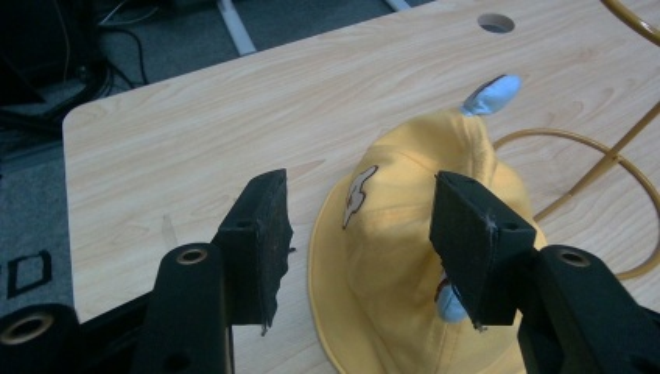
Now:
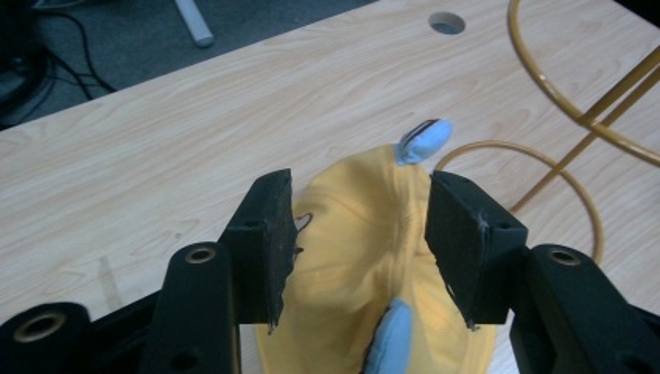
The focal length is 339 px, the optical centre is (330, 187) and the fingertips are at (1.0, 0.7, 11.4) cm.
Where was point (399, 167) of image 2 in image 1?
[468, 117]
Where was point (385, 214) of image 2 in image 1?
[454, 160]
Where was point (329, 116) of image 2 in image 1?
[380, 101]
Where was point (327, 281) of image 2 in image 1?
[398, 217]
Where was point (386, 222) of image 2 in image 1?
[456, 166]
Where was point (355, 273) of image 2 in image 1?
[427, 209]
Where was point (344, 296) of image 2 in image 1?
[416, 228]
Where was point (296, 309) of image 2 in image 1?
[364, 245]
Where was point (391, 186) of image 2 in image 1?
[461, 132]
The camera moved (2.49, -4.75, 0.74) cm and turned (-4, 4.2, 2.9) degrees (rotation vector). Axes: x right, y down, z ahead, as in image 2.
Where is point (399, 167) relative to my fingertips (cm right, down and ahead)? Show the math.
Same point in image 1: (468, 117)
Lens distortion: small
Corrected for the turn = (468, 117) rotated by (4, -4.2, -2.9) degrees = (438, 88)
Shift in y = 88 - 167 = -79 px
Pixels from centre = 88 - 187 = -99 px
Depth = (focal length · move down - pixels from centre · move ahead) / shift = (339 · (-4.75) - (-99) · 0.74) / (-79) = (-1610.25 - (-73.26)) / (-79) = -1536.99 / (-79) = 19.5 cm
Right of the camera = (x - centre x) · depth / focal length = (399 - 330) · 19.5 / 339 = 4.0 cm
Down from the camera = (y - centre y) · depth / focal length = (167 - 187) · 19.5 / 339 = -1.2 cm
Offset = (right, down, depth) - fingertips = (4.0, -1.2, 19.5) - (1.0, 0.7, 11.4) = (3.0, -1.9, 8.1) cm
Is that point where the fingertips would close? no
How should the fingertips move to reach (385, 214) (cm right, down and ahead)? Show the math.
Same point in image 1: (454, 160)
Lens distortion: small
Corrected for the turn = (454, 160) rotated by (4, -4.2, -2.9) degrees = (425, 131)
Shift in y = 131 - 214 = -83 px
Pixels from centre = 131 - 187 = -56 px
Depth = (focal length · move down - pixels from centre · move ahead) / shift = (339 · (-4.75) - (-56) · 0.74) / (-83) = (-1610.25 - (-41.44)) / (-83) = -1568.81 / (-83) = 18.9 cm
Right of the camera = (x - centre x) · depth / focal length = (385 - 330) · 18.9 / 339 = 3.1 cm
Down from the camera = (y - centre y) · depth / focal length = (214 - 187) · 18.9 / 339 = 1.5 cm
Offset = (right, down, depth) - fingertips = (3.1, 1.5, 18.9) - (1.0, 0.7, 11.4) = (2.1, 0.8, 7.5) cm
Is that point where the fingertips would close? no
